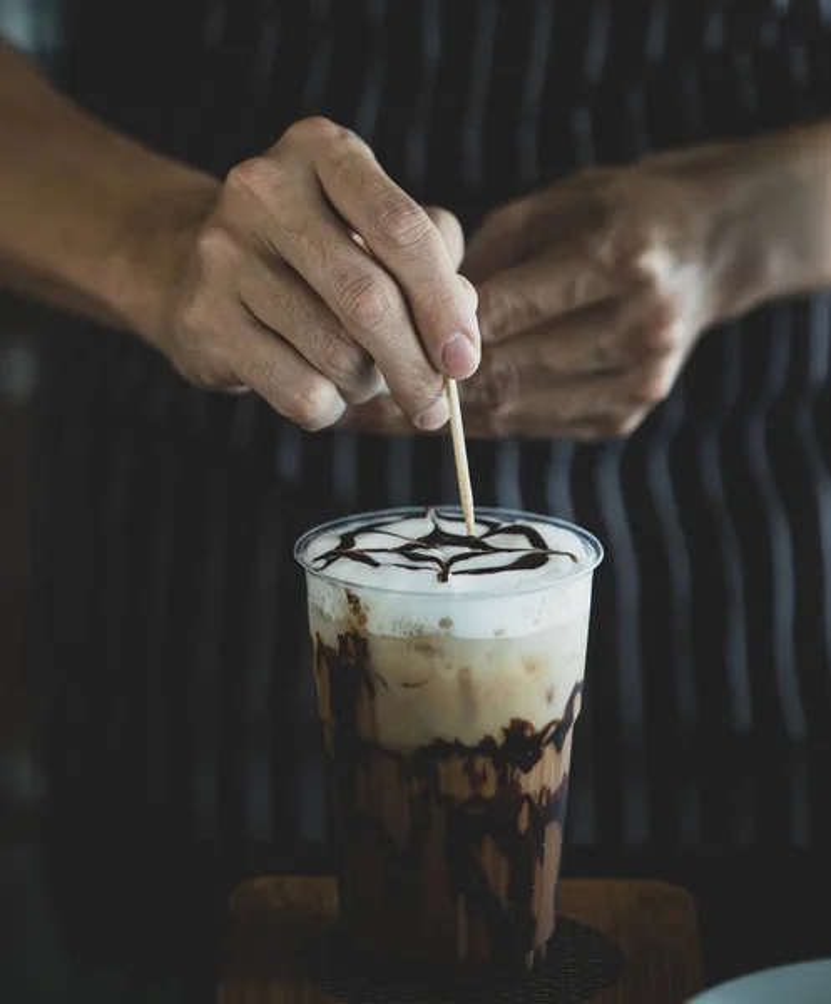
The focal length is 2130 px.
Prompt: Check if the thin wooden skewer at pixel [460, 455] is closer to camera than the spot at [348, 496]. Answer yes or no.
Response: yes

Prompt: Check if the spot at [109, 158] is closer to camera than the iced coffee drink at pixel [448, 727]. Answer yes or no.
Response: no

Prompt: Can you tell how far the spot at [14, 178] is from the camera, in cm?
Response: 84.3 cm

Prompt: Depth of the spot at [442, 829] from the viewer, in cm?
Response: 65.7 cm

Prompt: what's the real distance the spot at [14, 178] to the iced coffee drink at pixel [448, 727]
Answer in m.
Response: 0.325 m

